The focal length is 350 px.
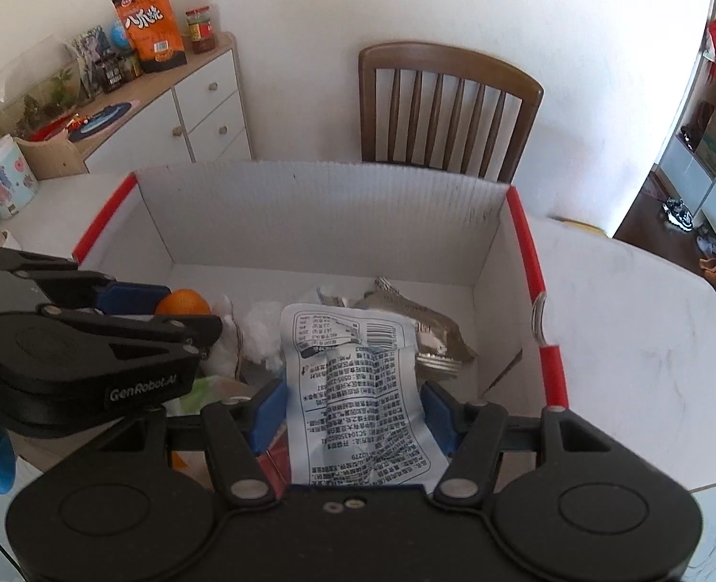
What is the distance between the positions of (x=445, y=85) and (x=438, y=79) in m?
0.026

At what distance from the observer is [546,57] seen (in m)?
0.673

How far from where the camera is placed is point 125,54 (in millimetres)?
607

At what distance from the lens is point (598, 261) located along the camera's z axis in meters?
0.320

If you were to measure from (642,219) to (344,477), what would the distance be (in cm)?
239.9

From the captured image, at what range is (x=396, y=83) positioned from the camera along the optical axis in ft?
2.632

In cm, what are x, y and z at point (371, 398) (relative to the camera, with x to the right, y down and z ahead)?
(0.5, 4.2, 13.6)

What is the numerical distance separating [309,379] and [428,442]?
0.055 meters

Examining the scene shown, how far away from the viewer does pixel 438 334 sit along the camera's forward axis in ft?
0.677

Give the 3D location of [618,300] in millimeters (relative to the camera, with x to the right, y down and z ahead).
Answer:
(264, 7, 290)

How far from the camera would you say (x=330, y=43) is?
0.771m

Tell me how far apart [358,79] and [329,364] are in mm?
863

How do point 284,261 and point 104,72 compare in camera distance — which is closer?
point 284,261

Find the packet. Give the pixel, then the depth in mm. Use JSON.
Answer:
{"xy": [358, 398], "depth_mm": 135}

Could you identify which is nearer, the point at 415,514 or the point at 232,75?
the point at 415,514

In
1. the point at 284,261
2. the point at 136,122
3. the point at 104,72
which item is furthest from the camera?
the point at 104,72

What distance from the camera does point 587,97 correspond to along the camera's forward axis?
71.6 centimetres

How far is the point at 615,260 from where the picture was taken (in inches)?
12.69
